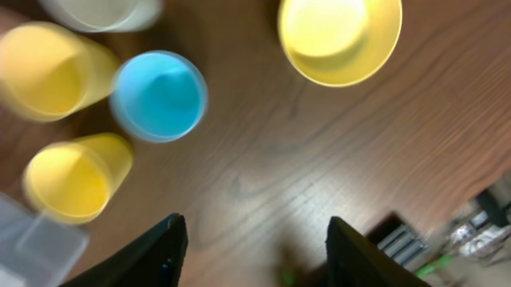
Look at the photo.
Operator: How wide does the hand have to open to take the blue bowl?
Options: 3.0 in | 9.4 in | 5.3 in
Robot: 3.0 in
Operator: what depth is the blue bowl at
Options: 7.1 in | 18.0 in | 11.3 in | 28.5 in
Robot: 11.3 in
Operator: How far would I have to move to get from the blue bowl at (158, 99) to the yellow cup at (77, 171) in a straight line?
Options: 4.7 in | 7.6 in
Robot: 4.7 in
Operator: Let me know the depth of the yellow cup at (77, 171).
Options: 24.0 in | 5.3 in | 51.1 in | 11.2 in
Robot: 11.2 in
